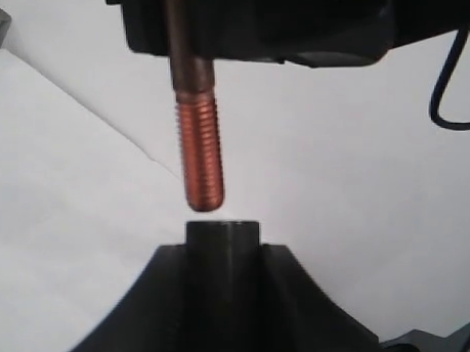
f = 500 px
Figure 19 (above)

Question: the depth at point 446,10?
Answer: The range from the camera to point 446,10 is 11.8 centimetres.

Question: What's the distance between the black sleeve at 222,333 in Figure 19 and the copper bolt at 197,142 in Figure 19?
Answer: A string stretched from the black sleeve at 222,333 in Figure 19 to the copper bolt at 197,142 in Figure 19 would measure 4.0 centimetres.

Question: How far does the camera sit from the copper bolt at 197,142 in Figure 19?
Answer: The depth of the copper bolt at 197,142 in Figure 19 is 11.0 centimetres.

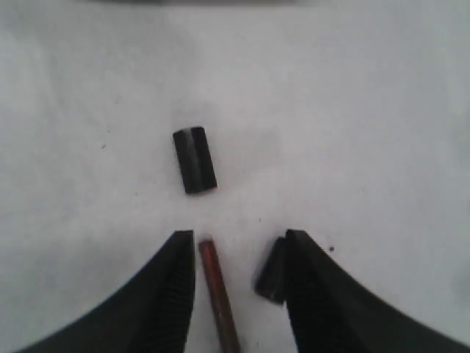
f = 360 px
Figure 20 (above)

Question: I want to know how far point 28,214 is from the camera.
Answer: The range from the camera to point 28,214 is 17.1 centimetres.

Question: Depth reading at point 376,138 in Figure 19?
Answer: Along the camera's viewing axis, point 376,138 in Figure 19 is 74.1 centimetres out.

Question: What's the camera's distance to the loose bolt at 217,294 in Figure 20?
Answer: In camera coordinates, the loose bolt at 217,294 in Figure 20 has a depth of 18.9 centimetres.

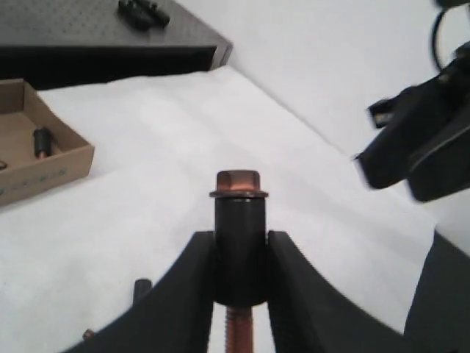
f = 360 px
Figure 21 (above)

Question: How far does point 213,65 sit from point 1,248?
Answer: The distance of point 1,248 from point 213,65 is about 65.8 centimetres.

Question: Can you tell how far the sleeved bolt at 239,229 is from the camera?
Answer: The distance between the camera and the sleeved bolt at 239,229 comes out to 10.7 centimetres.

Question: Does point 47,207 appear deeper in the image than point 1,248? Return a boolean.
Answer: true

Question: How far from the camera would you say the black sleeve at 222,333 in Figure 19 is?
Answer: The black sleeve at 222,333 in Figure 19 sits 10.7 centimetres from the camera.

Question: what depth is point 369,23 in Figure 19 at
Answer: The range from the camera to point 369,23 in Figure 19 is 11.7 centimetres.

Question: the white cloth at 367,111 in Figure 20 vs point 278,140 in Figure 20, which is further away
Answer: From the camera's viewpoint, the farther of the white cloth at 367,111 in Figure 20 and point 278,140 in Figure 20 is the white cloth at 367,111 in Figure 20.

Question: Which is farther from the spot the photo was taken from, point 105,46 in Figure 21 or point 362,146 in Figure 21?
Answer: As for point 105,46 in Figure 21 and point 362,146 in Figure 21, the farther away is point 362,146 in Figure 21.

